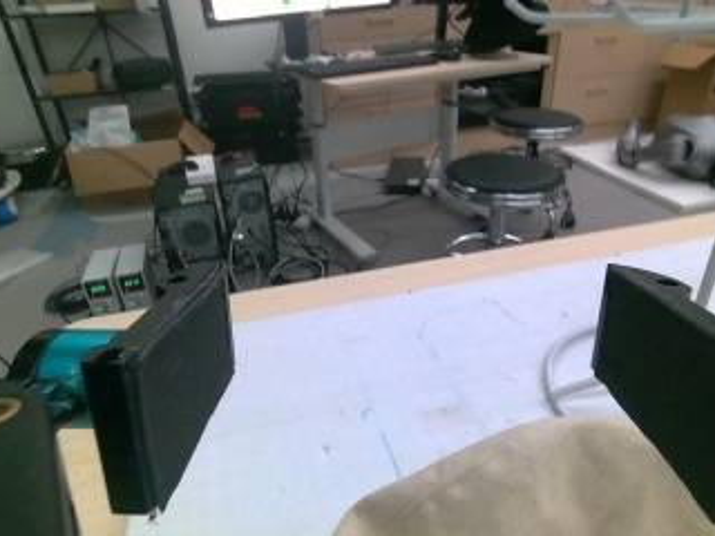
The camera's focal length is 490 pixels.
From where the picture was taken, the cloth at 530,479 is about 16 centimeters away.
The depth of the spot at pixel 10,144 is 265 centimeters.
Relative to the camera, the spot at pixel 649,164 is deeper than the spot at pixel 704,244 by 196 centimeters.
